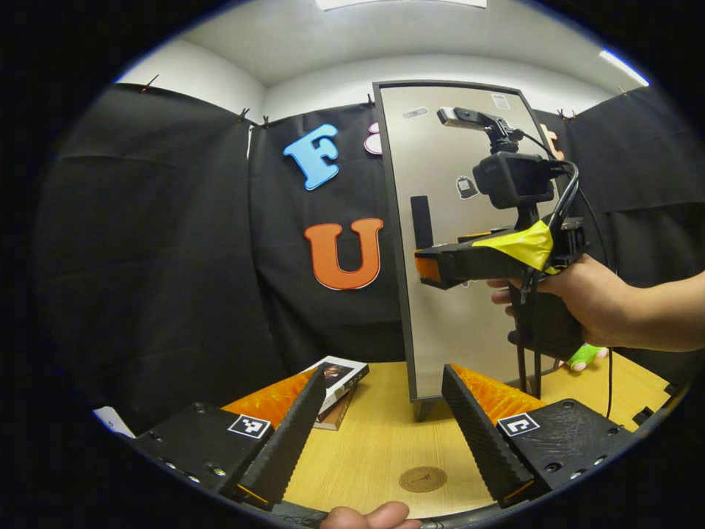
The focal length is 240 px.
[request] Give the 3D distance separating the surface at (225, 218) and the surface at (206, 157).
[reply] Approximately 296 mm
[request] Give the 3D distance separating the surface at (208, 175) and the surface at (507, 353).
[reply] Approximately 1101 mm
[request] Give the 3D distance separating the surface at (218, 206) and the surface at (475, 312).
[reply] Approximately 895 mm
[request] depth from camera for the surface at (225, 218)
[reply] Approximately 788 mm
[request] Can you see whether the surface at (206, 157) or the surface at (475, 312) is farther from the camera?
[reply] The surface at (206, 157)
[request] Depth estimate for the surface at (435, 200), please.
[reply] Approximately 373 mm
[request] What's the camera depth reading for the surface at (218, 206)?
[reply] Approximately 756 mm
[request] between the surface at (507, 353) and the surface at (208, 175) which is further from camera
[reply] The surface at (208, 175)
